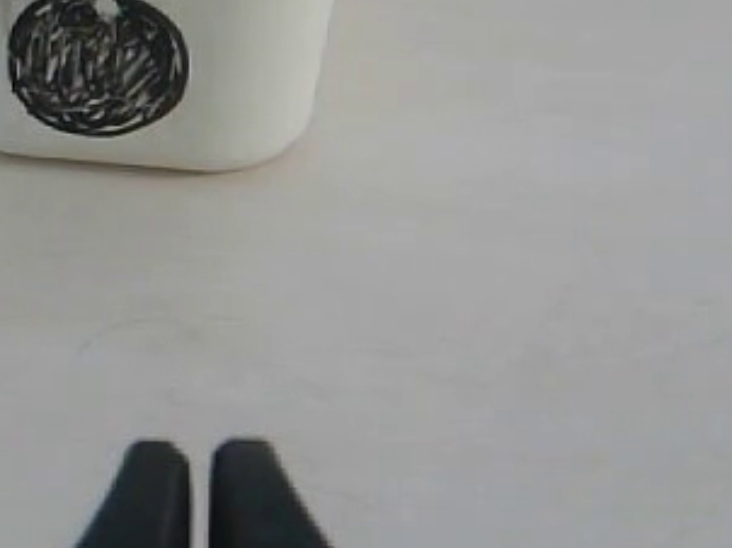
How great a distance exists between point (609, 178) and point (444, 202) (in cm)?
7.5

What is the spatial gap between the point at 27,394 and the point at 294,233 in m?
0.126

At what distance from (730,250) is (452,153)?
0.372 ft

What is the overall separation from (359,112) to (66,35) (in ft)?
0.491

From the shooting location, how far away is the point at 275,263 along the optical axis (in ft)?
1.423

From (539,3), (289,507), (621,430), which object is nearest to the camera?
(289,507)

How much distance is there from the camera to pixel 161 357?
388 mm

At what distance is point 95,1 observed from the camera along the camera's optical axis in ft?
1.346

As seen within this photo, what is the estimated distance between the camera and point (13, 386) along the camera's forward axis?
368 mm

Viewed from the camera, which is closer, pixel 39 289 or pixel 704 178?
pixel 39 289

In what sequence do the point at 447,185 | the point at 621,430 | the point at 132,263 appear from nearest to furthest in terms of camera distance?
1. the point at 621,430
2. the point at 132,263
3. the point at 447,185

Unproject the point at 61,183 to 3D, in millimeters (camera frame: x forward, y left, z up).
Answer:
(455, 118, 35)

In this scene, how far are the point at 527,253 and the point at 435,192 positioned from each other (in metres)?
0.047

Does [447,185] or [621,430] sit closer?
[621,430]

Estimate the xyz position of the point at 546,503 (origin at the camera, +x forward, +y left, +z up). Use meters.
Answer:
(0.363, -0.052, -0.066)

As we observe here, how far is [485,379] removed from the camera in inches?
15.80

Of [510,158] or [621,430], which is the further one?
[510,158]

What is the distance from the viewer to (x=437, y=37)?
58.9 cm

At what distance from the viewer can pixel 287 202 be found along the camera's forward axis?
0.464m

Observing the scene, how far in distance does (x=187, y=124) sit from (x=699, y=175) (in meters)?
0.216

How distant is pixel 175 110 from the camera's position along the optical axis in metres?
0.443

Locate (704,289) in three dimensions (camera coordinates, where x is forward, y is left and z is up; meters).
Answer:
(0.456, -0.121, -0.005)

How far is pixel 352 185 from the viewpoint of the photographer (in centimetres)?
48.0
